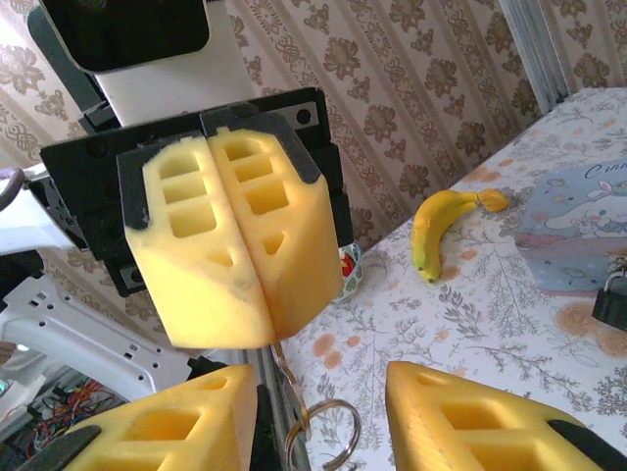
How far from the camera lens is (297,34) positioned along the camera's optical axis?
0.635 meters

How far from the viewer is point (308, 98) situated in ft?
0.514

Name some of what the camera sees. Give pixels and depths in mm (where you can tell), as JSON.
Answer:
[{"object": "dark padlock", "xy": [612, 299], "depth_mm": 339}, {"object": "metal ring", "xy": [328, 440]}, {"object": "key", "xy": [291, 377]}, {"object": "pale blue tin", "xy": [578, 221], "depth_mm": 368}]

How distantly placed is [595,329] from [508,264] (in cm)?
13.5

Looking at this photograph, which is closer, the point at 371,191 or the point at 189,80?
the point at 189,80

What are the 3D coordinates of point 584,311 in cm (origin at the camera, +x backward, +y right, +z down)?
(-37.5, 26.6, 7.6)

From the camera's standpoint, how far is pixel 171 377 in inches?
16.09

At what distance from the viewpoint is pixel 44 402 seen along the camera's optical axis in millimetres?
1048

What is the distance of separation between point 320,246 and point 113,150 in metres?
0.087

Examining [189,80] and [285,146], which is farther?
[189,80]

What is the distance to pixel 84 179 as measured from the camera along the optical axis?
13.2cm

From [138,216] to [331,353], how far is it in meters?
0.494

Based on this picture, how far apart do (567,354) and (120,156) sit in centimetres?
40.3

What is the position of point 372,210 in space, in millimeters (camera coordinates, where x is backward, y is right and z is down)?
(-769, 113, -49)

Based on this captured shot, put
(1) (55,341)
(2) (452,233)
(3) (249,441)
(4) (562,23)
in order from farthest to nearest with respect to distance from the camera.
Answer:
(4) (562,23), (2) (452,233), (1) (55,341), (3) (249,441)

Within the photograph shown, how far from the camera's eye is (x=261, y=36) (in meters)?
0.624

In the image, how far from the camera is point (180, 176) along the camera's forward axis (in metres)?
0.102

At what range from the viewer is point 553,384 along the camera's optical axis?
34.2cm
